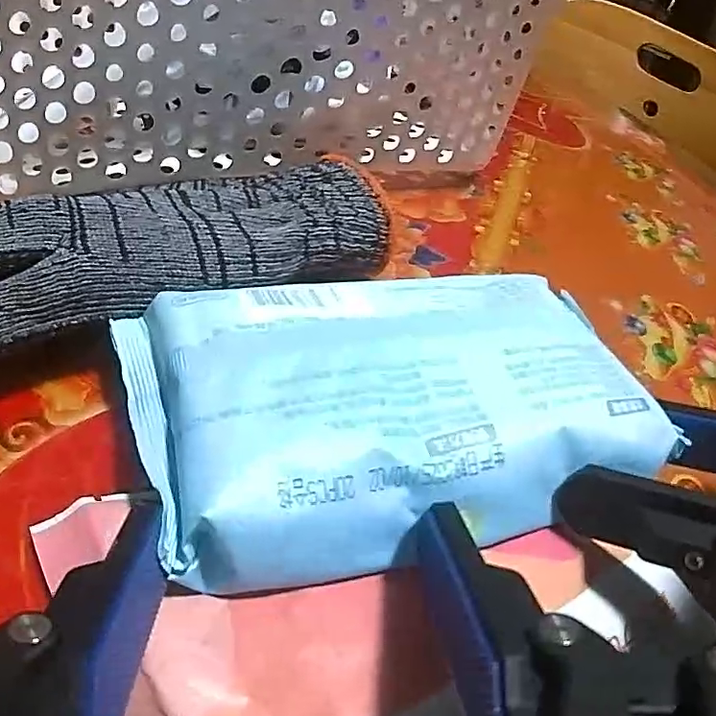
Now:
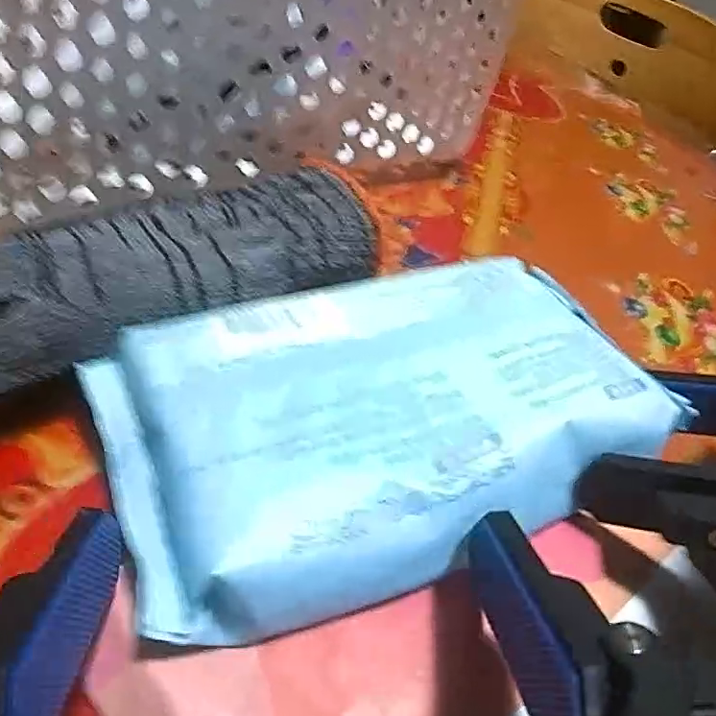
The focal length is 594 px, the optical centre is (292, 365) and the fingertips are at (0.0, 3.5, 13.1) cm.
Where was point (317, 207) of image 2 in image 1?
[333, 196]
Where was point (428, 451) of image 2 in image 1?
[423, 431]
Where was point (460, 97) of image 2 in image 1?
[481, 112]
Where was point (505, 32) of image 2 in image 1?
[529, 53]
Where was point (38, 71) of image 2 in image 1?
[85, 46]
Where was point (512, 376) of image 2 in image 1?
[519, 375]
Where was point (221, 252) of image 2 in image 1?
[242, 228]
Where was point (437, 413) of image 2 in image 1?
[439, 396]
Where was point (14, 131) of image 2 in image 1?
[58, 99]
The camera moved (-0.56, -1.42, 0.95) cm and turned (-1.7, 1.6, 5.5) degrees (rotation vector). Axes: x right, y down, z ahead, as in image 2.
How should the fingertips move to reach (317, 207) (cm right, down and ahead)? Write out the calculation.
In image 1: (333, 196)
Lens distortion: too large to triangulate
Estimated depth ≈ 19.5 cm
Right of the camera = (x - centre x) · depth / focal length = (317 - 292) · 19.5 / 594 = 0.8 cm
Down from the camera = (y - centre y) · depth / focal length = (207 - 365) · 19.5 / 594 = -5.2 cm
Offset = (right, down, depth) - fingertips = (0.8, -5.2, 19.5) - (0.0, 3.5, 13.1) = (0.8, -8.7, 6.4) cm
If I closed now, would that point be between the fingertips? no
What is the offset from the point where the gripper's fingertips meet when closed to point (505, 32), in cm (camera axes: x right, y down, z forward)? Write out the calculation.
In image 1: (529, 53)
Lens distortion: significant, but it mostly cancels in the depth
Corrected for the turn = (529, 53) rotated by (1.7, -1.6, -5.5) degrees = (482, 13)
Parallax in x = 482 - 505 = -23 px
Pixels from centre = 482 - 292 = 190 px
Depth = (focal length · move right - pixels from centre · move ahead) / parallax = (594 · (-0.56) - 190 · 0.95) / (-23) = (-332.64 - 180.5) / (-23) = -513.14 / (-23) = 22.3 cm
Right of the camera ≈ 9.5 cm
Down from the camera ≈ -14.9 cm
Offset = (right, down, depth) - fingertips = (9.5, -14.9, 22.3) - (0.0, 3.5, 13.1) = (9.5, -18.4, 9.2) cm
If I closed now, would that point be between the fingertips? no
